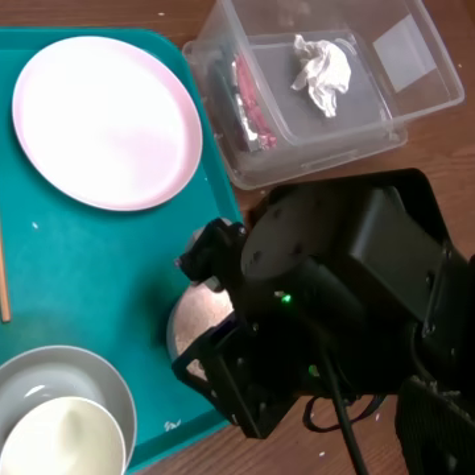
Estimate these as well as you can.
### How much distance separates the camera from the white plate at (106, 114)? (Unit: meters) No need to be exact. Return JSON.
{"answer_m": 0.43}

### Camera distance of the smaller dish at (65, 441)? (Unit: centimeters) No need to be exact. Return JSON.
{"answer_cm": 27}

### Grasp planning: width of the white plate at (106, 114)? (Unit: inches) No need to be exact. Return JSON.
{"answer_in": 7}

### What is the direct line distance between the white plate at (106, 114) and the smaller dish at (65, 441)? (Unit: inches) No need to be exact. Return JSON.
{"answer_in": 12}

